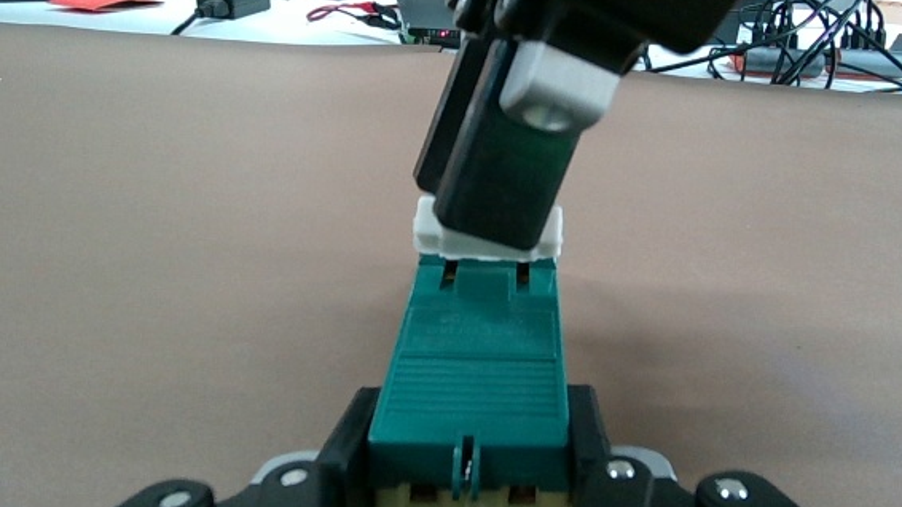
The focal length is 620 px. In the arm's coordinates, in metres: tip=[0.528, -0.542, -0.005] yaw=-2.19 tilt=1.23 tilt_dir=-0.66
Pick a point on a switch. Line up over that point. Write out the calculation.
Switch: at (475, 359)
Where the gripper would land: (476, 420)
Gap right in the image ≈ -0.001 m
Gap up in the image ≈ -0.008 m (measured in the arm's xy plane; from this camera angle, the point appears above the landing spot)
Image right, in the arm's axes = (cos(yaw), sin(yaw)) = (cos(-2.19), sin(-2.19)) = (-0.580, -0.814)
Image up, in the arm's axes = (-sin(yaw), cos(yaw)) = (0.814, -0.580)
Move = gap right * image right + gap up * image up = -0.001 * (-0.580, -0.814) + (-0.008) * (0.814, -0.580) = (-0.006, 0.005) m
Target = tip + move = (0.528, -0.542) + (-0.006, 0.005) = (0.522, -0.537) m
Length of the move = sqrt((-0.006)^2 + 0.005^2) = 0.008 m
Lined up before the move (within 0.02 m)? 0.008 < 0.02, so yes
